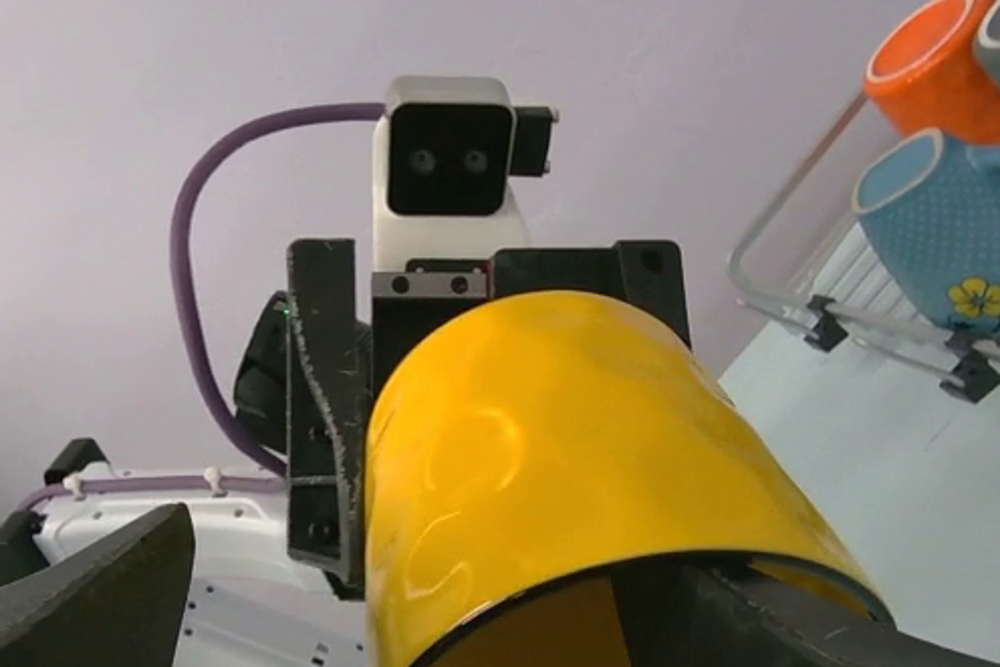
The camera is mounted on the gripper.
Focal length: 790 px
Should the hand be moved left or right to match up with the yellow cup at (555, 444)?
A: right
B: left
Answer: A
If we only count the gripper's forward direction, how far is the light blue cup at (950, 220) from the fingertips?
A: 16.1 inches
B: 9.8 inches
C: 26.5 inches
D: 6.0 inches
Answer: B
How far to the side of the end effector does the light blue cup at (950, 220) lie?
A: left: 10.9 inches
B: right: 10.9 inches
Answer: B
